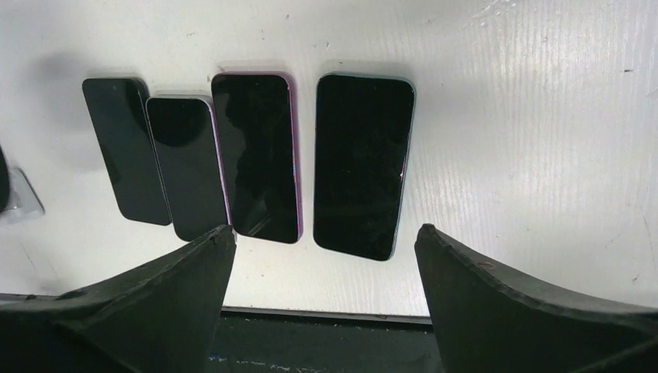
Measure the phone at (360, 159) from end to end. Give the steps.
Actual size ≈ 14.6 cm
Edges: (352, 254), (367, 77)
Size in pixels = sqrt((367 - 352)^2 + (254 - 77)^2) = 178 px
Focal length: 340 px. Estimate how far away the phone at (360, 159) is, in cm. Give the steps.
Distance from the camera = focal length * actual size / size in pixels = 340 * 14.6 / 178 = 27.9 cm
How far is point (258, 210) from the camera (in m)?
0.307
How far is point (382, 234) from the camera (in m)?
0.274
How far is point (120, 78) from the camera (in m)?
0.304
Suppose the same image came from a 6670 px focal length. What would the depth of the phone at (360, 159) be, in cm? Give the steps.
Distance from the camera = focal length * actual size / size in pixels = 6670 * 14.6 / 178 = 547.1 cm
